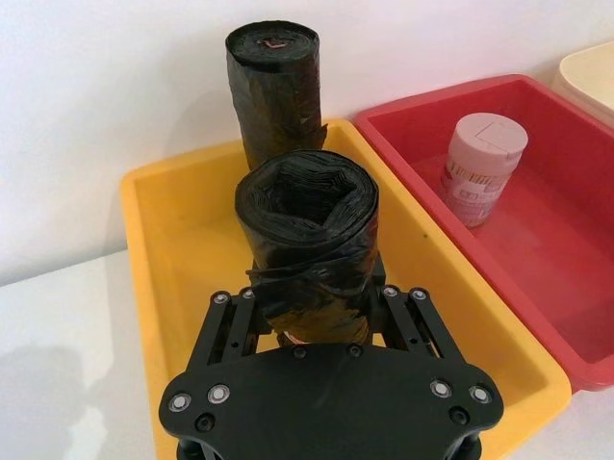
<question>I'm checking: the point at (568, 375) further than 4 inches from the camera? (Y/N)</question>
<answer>Y.</answer>
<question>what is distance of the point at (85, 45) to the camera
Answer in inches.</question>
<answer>7.6</answer>
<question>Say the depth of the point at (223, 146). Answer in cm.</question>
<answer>27.2</answer>
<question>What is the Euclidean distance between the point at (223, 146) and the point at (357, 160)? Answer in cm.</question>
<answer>10.2</answer>
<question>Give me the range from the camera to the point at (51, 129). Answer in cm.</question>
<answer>21.6</answer>
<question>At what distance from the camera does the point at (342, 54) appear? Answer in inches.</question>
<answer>10.5</answer>
